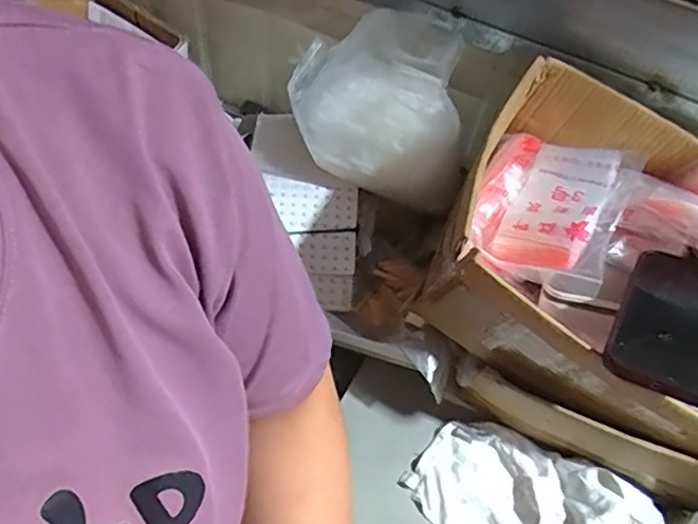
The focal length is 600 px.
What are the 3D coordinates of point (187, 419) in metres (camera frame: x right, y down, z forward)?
(-0.069, 0.068, 0.257)

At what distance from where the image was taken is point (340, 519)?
39.4 cm

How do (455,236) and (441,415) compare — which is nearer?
(455,236)

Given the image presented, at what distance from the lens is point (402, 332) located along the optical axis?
0.60 metres

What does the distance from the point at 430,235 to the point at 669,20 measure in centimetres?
31.2

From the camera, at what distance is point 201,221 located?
0.25 metres

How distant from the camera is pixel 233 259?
0.878ft

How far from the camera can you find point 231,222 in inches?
10.37

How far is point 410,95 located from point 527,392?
0.932 feet

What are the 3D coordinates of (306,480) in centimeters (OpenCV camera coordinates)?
(-2.8, 14.2, 38.7)

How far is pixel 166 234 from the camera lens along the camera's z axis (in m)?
0.24

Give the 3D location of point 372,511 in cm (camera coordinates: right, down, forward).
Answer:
(2.3, 23.7, 56.4)

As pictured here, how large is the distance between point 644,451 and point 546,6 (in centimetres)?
41.2

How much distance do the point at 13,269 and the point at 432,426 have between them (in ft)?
1.59

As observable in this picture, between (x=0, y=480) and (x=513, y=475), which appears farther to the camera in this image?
(x=513, y=475)

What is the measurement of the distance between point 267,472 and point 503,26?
475 mm

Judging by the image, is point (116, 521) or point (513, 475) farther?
point (513, 475)

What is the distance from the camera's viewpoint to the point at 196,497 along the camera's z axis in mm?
263

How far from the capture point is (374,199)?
2.131 ft

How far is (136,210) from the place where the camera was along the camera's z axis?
0.23 meters

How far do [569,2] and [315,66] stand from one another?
0.804ft

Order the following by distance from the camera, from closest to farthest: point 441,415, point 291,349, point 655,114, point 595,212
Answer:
point 291,349
point 595,212
point 655,114
point 441,415

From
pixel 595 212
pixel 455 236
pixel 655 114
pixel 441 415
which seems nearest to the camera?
pixel 455 236
